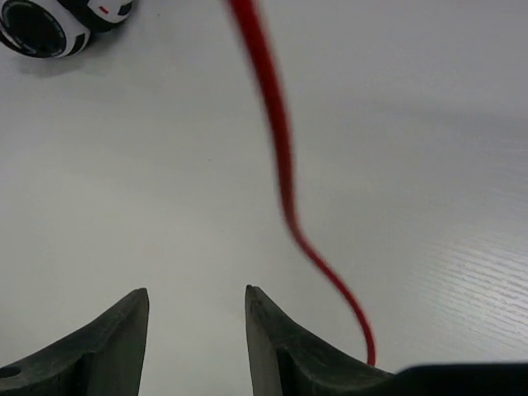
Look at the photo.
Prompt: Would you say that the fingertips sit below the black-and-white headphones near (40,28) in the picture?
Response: Yes.

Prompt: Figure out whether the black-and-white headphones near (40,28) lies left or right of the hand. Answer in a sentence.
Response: Compared with the jaws, the black-and-white headphones near (40,28) is off to the left.

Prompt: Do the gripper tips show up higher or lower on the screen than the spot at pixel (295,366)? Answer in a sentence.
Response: The gripper tips are higher in the photo.

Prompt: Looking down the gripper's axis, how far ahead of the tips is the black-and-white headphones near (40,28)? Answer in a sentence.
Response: The along-axis distance from the fingertips to the black-and-white headphones near (40,28) works out to 35.4 centimeters.

